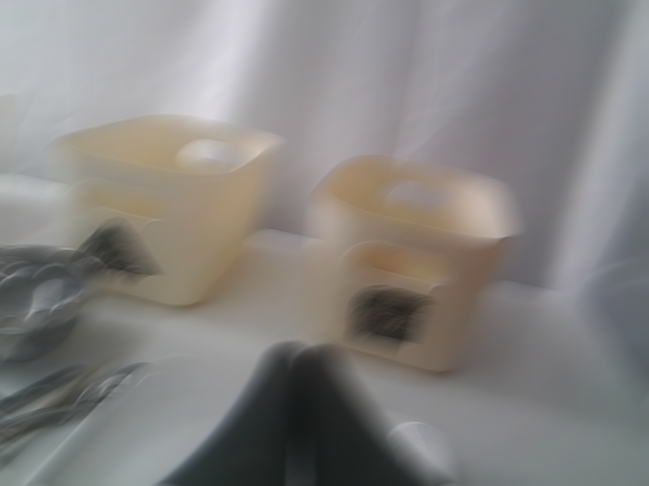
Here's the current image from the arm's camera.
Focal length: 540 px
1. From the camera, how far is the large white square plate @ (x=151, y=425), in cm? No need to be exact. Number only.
39
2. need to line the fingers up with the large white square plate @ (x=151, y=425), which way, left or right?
left
